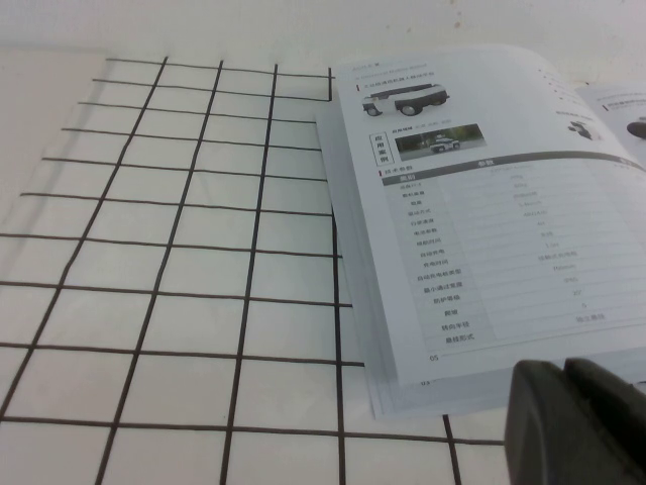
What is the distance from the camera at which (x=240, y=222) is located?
1.175ft

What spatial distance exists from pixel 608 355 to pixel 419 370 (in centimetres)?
8.0

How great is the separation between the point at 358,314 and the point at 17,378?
159mm

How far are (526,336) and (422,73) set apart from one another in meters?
0.237

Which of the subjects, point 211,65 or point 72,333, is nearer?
point 72,333

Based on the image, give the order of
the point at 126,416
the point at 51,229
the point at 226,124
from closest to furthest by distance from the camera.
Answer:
the point at 126,416, the point at 51,229, the point at 226,124

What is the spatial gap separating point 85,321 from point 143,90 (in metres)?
0.226

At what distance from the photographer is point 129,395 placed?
0.267 meters

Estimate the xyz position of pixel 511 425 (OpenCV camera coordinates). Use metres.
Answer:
(0.036, 0.032, 0.114)

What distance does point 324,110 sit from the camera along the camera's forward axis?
0.461 metres

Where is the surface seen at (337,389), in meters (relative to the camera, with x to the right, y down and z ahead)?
(0.008, 0.063, 0.278)

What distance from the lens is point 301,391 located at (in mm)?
276

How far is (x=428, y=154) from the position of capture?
0.365 metres

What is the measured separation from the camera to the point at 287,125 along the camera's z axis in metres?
0.442

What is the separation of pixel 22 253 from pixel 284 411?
0.546 feet

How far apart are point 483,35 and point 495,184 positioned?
0.222 m

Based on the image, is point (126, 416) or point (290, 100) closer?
point (126, 416)

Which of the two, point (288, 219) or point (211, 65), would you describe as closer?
point (288, 219)

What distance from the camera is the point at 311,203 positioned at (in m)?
0.377

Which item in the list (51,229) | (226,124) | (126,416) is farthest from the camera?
(226,124)

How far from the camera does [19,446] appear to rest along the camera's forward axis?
24.5 centimetres

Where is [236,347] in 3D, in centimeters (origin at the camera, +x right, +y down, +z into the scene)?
(-3.9, 4.6, 29.1)

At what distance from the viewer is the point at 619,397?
94mm
